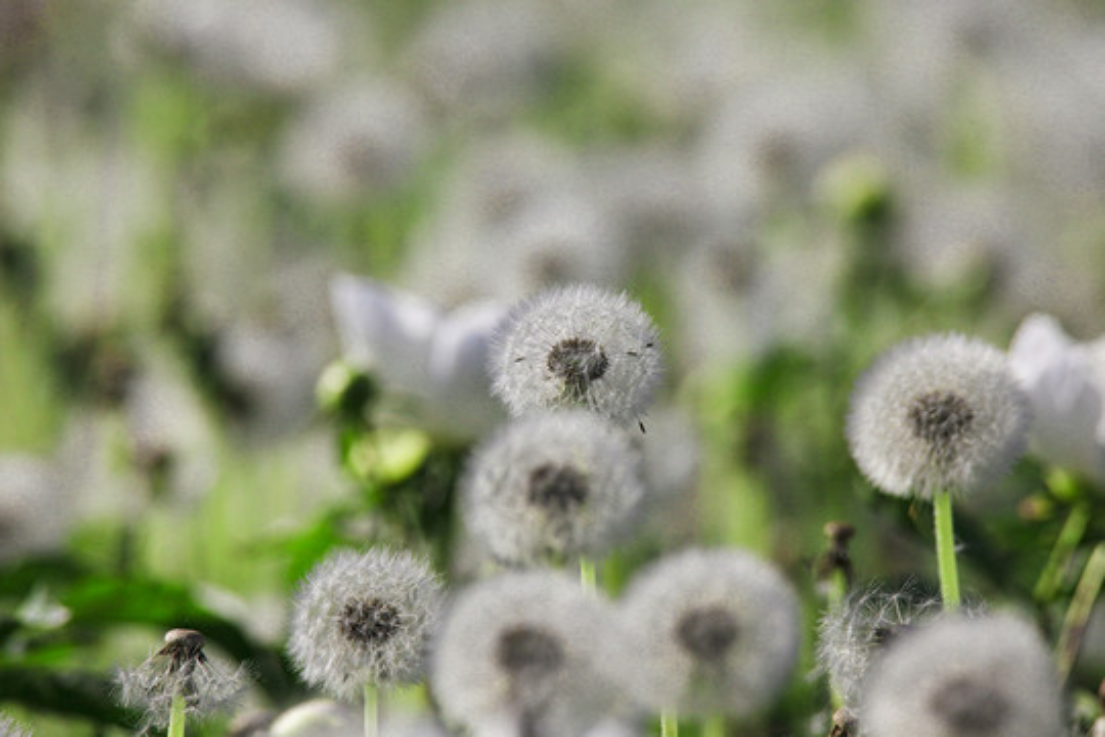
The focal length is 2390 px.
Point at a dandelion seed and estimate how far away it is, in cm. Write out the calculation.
Position in the image: (553, 488)
Opposite edges: (465, 512), (637, 465)
Span in pixels = sqrt((637 - 465)^2 + (512 - 465)^2) = 178 px
Real span: about 4.0 cm
Distance = focal length * real span / span in pixels = 2390 * 4.0 / 178 = 53.7 cm
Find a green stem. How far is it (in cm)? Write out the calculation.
Position in the image: (946, 551)
Opposite edges: (942, 492), (952, 611)
Span in pixels = sqrt((952 - 942)^2 + (611 - 492)^2) = 119 px
Real span: about 2.9 cm
Distance = focal length * real span / span in pixels = 2390 * 2.9 / 119 = 58.2 cm
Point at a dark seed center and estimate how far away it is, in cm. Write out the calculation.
Position in the image: (940, 418)
Opposite edges: (909, 418), (973, 418)
Span in pixels = 973 - 909 = 64 px
Real span: about 1.6 cm
Distance = focal length * real span / span in pixels = 2390 * 1.6 / 64 = 59.8 cm
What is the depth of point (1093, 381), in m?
0.731
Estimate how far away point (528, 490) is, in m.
0.539
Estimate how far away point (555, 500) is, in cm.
53.9
